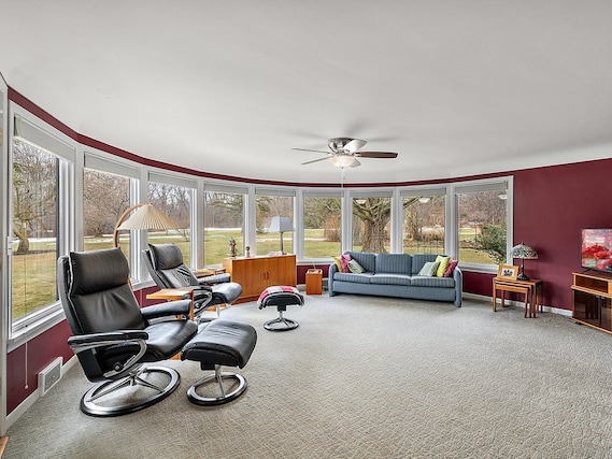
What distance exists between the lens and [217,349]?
2.40 metres

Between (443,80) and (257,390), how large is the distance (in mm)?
2752

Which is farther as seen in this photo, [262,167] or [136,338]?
[262,167]

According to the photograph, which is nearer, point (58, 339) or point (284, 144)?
point (58, 339)

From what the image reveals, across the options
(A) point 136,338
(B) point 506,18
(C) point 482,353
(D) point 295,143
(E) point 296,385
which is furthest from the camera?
(D) point 295,143

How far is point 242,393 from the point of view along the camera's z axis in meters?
2.58

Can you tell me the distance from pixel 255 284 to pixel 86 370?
365cm

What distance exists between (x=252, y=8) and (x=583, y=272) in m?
5.14

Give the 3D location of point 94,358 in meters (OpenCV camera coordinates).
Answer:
(-1.38, 0.85, 2.21)

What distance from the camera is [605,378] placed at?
107 inches

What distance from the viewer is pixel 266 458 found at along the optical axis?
6.14ft

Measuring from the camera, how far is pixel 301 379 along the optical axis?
2.82 meters

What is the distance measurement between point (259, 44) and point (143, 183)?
338 cm

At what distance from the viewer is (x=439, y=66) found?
2.12 meters

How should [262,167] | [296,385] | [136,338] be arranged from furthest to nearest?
[262,167] → [296,385] → [136,338]

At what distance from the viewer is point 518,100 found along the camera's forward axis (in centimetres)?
267

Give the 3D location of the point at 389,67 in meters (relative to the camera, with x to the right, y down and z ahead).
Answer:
(0.56, -1.07, 2.15)

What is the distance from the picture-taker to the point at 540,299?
4924 mm

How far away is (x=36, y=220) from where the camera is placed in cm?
293

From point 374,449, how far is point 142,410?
1.64 meters

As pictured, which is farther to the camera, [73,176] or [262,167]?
[262,167]

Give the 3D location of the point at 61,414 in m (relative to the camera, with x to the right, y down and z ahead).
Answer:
(-1.70, 1.29, 2.37)

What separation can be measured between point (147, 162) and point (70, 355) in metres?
2.61
